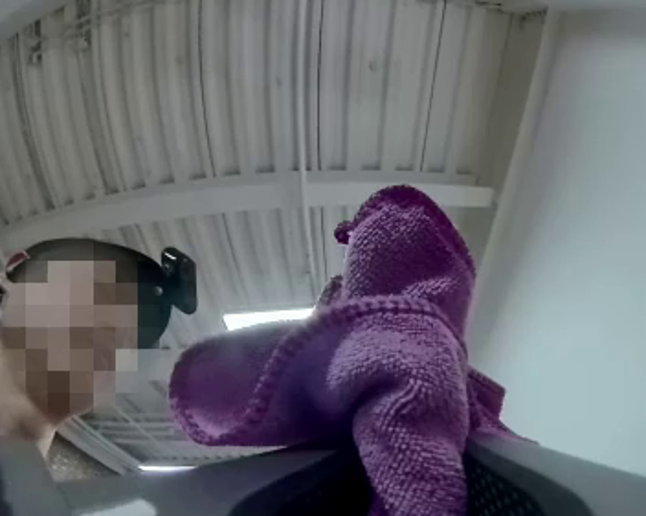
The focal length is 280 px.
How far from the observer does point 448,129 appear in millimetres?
1718

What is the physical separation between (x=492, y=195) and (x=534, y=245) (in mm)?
469

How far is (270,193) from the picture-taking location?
1785mm

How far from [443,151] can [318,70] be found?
97.1 cm

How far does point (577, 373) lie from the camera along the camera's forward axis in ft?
3.263

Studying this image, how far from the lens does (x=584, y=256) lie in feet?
3.258

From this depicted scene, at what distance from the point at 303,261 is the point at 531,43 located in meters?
2.195

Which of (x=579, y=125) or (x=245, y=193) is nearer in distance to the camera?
(x=579, y=125)

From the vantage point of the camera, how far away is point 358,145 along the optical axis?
183.6 centimetres

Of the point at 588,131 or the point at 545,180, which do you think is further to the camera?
the point at 545,180

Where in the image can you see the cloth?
(397, 386)

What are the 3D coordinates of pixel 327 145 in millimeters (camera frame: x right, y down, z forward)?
(5, -731, 1848)

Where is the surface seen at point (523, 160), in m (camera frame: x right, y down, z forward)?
(1.207, -0.670, 1.429)

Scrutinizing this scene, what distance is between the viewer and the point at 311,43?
1522mm

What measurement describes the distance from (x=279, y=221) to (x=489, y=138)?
161.3 cm

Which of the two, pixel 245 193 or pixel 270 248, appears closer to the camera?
pixel 245 193

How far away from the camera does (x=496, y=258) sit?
5.993ft

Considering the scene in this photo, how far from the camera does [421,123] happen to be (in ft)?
5.662
